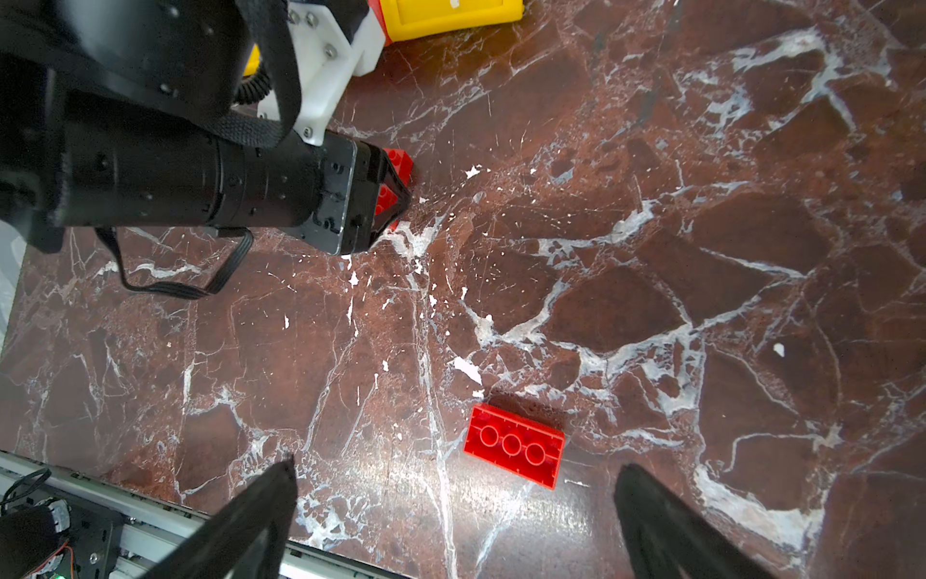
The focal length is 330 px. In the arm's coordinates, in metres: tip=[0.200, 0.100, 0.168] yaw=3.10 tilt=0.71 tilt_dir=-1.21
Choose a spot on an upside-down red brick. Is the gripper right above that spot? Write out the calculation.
Upside-down red brick: at (513, 446)
Going straight down, the gripper lands at: (521, 403)
Gap right in the image ≈ -0.003 m
Gap up in the image ≈ -0.025 m
Image right, in the arm's axes = (cos(yaw), sin(yaw)) = (cos(3.10), sin(3.10)) = (-0.999, 0.042)
Image up, in the arm's axes = (-sin(yaw), cos(yaw)) = (-0.042, -0.999)
Move = gap right * image right + gap up * image up = -0.003 * (-0.999, 0.042) + (-0.025) * (-0.042, -0.999) = (0.004, 0.025) m
Target = tip + move = (0.200, 0.100) + (0.004, 0.025) = (0.204, 0.125) m
Distance to move = sqrt(0.004^2 + 0.025^2) = 0.025 m
Lined up (within 0.02 m)? 0.025 >= 0.02, so no
